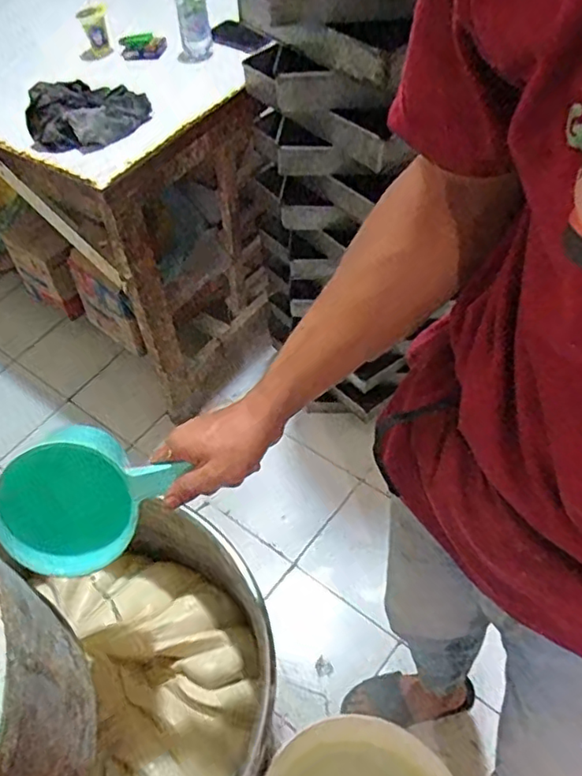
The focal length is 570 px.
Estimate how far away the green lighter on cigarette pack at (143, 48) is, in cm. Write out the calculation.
Opposite edges: (121, 48), (167, 45)
Physical size ~ 10.0 cm
Size in the image = sqrt((167 - 121)**2 + (48 - 45)**2) = 46 px
Distance = focal length * physical size / size in the image = 570 * 10.0 / 46 = 123.9 cm
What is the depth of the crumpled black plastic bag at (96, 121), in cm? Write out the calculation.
Opposite edges: (25, 116), (151, 116)
Physical size ~ 25.1 cm
Size in the image = 151 - 25 = 126 px
Distance = focal length * physical size / size in the image = 570 * 25.1 / 126 = 113.5 cm
